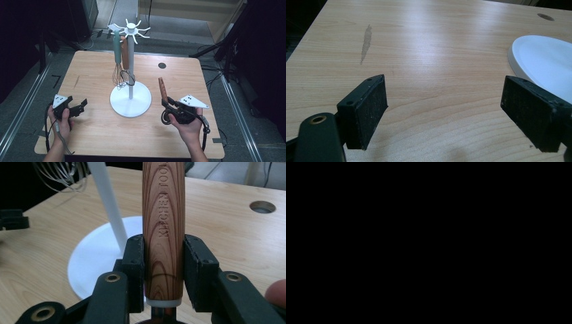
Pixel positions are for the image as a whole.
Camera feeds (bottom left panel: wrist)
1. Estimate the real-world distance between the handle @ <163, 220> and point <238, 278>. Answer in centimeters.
4.4cm
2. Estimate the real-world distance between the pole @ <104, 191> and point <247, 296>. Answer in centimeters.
20.5cm
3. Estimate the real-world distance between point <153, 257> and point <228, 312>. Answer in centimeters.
4.5cm
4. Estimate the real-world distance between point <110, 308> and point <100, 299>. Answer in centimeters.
0.6cm
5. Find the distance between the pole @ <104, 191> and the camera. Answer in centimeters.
22.7cm
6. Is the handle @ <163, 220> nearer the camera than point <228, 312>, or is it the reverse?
point <228, 312>
